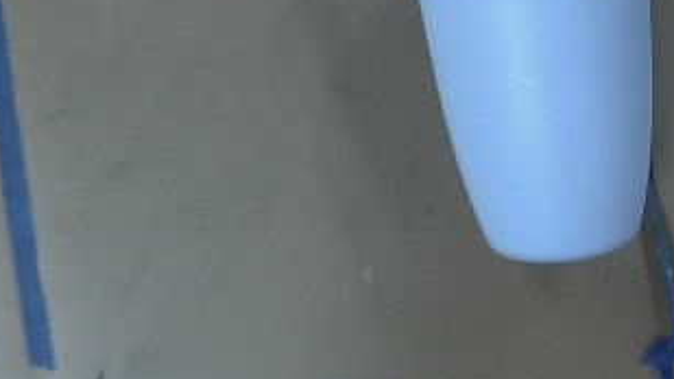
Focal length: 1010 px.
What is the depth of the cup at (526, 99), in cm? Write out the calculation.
Physical span ≈ 6.7 cm
Opposite edges: (447, 113), (651, 79)
Apparent span = √((651 − 447)² + (113 − 79)²) = 207 px
Depth = focal length × physical span / apparent span = 1010 × 6.7 / 207 = 32.7 cm
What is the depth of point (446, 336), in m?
0.392
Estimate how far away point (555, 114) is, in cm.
32.0
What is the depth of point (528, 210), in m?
0.331
